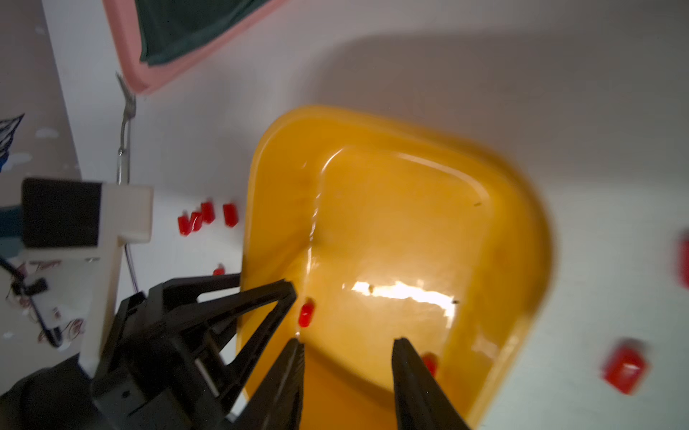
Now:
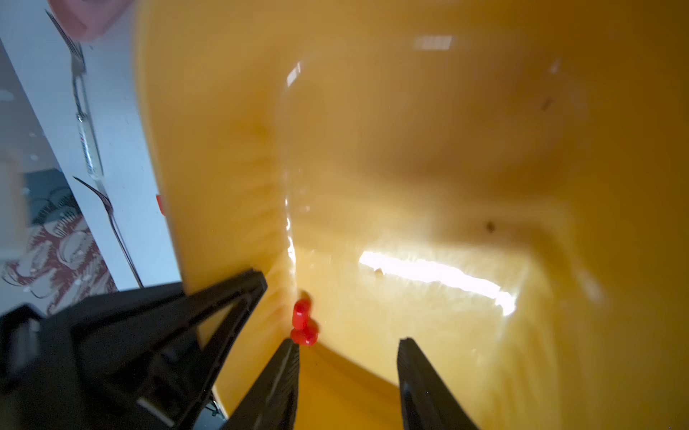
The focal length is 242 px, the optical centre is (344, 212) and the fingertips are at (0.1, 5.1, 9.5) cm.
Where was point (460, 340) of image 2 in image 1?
[420, 342]
